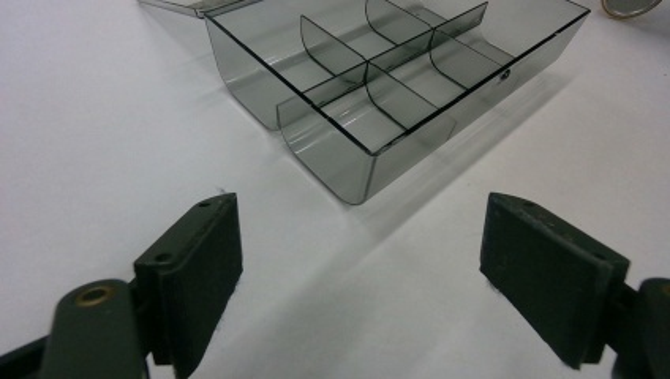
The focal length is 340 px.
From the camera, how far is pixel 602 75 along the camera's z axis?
0.239 meters

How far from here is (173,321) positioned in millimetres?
65

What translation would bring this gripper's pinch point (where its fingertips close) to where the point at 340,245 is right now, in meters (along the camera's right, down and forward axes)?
(-0.008, 0.018, 0.035)

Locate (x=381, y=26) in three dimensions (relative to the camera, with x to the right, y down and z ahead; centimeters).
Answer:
(3.4, -11.6, 24.2)

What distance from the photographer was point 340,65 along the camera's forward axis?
0.679 feet

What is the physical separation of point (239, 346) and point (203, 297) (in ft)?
0.190

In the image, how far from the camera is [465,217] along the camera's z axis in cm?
16.1

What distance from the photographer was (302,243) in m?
0.147

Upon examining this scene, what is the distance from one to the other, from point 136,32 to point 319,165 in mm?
178

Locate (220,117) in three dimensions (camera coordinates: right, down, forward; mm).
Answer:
(-62, -39, 189)

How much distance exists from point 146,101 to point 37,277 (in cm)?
10.4

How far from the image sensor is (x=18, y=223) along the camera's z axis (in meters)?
0.144

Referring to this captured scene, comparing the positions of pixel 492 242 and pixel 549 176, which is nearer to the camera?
pixel 492 242

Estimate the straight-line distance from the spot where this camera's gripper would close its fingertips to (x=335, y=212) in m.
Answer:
0.046

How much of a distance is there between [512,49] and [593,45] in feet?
0.268

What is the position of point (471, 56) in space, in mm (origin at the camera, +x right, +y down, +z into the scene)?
(82, -78, 201)

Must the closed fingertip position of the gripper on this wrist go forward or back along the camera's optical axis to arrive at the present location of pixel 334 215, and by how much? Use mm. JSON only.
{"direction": "forward", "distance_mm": 44}

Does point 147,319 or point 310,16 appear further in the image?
point 310,16

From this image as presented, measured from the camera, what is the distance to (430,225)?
15.7cm

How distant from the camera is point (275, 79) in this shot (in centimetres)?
14.5

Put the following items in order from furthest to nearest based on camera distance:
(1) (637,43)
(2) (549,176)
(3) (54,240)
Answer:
(1) (637,43) → (2) (549,176) → (3) (54,240)

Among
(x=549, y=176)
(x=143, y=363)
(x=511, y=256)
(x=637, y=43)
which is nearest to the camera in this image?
(x=143, y=363)

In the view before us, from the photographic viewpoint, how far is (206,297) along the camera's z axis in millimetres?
76

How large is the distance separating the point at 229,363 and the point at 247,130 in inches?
4.51

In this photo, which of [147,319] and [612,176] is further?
[612,176]

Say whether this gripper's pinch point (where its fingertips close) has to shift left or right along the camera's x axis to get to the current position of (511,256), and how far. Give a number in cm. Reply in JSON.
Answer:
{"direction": "right", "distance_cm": 3.2}

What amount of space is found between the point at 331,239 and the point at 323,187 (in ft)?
0.093
